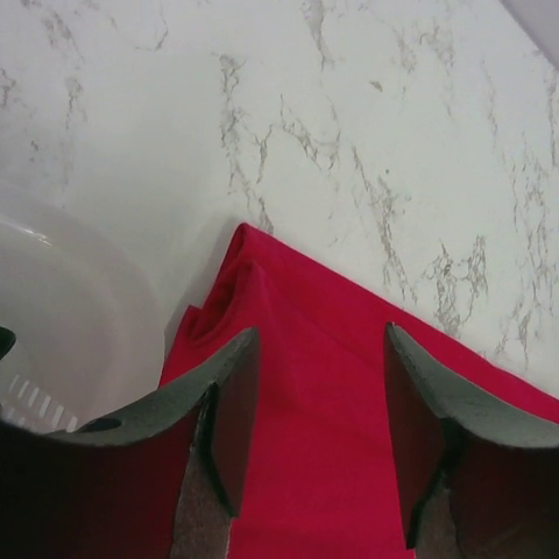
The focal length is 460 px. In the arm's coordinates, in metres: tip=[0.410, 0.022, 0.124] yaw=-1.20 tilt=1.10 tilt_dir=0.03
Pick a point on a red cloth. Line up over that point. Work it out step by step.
Red cloth: at (322, 500)
Going straight down, the gripper lands at: (205, 338)
Offset right in the image ≈ 0.075 m
Offset up in the image ≈ -0.098 m
Image right, in the arm's axes = (cos(yaw), sin(yaw)) = (cos(-1.20), sin(-1.20)) = (0.362, -0.932)
Image up, in the arm's axes = (-sin(yaw), cos(yaw)) = (0.932, 0.362)
Move = offset right × image right + offset up × image up = 0.075 × (0.362, -0.932) + (-0.098) × (0.932, 0.362) = (-0.064, -0.105) m
Target = tip + move = (0.410, 0.022) + (-0.064, -0.105) = (0.346, -0.083) m
Length of the move = √((-0.064)² + (-0.105)²) = 0.123 m
Lined up before the move (within 0.02 m)? 0.123 ≥ 0.02, so no
